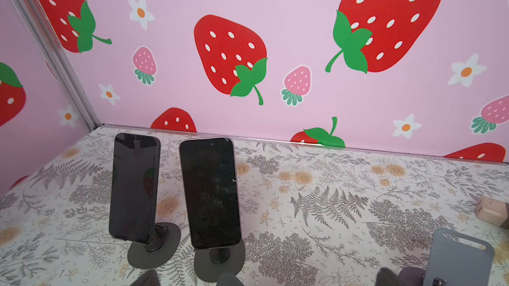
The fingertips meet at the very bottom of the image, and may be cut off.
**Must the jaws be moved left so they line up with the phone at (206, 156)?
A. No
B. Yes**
B

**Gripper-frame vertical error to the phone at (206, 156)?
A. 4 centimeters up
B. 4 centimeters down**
B

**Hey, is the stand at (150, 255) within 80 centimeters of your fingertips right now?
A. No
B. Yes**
B

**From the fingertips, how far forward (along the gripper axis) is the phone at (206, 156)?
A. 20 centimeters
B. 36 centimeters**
A

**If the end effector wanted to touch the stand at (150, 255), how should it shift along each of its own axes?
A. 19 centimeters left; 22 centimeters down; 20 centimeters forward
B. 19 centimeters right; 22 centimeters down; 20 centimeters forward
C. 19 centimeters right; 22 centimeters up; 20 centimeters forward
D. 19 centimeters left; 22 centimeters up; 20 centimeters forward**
A

